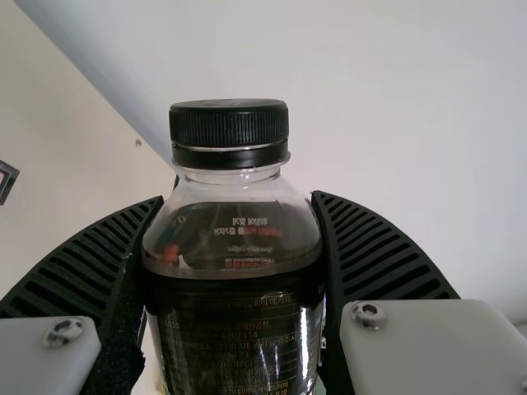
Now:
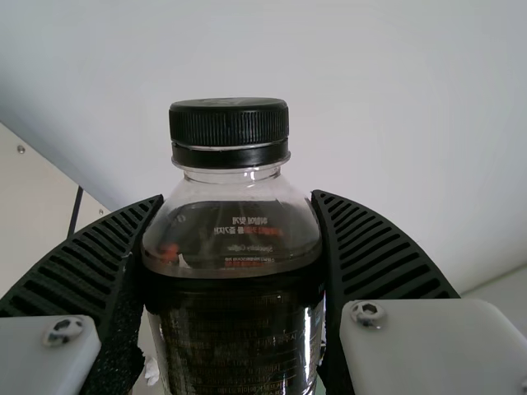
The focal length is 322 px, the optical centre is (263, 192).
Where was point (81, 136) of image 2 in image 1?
hidden
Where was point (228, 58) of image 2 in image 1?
[330, 69]
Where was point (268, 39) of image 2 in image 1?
[372, 52]
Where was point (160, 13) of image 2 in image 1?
[274, 28]
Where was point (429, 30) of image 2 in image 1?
out of view
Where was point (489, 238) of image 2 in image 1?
out of view
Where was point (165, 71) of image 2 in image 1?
[270, 78]
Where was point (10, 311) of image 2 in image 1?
on the gripper
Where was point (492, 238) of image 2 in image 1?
out of view
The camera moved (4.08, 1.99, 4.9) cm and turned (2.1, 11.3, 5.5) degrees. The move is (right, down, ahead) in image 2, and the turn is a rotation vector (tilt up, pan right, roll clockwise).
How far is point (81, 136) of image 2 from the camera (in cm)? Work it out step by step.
In image 1: hidden, so can't triangulate
Depth by eye ≈ 60.6 cm
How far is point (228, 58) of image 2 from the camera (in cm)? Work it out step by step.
In image 1: (330, 69)
Lens distortion: small
Without the rotation = (330, 69) rotated by (-2.1, -11.3, -5.5) degrees = (254, 82)
Shift in x = 254 - 228 = 26 px
Pixels from centre = 254 - 263 = -9 px
Depth = (focal length · move right - pixels from centre · move ahead) / shift = (322 · 4.08 - (-9) · 4.9) / 26 = (1313.76 - (-44.1)) / 26 = 1357.86 / 26 = 52.2 cm
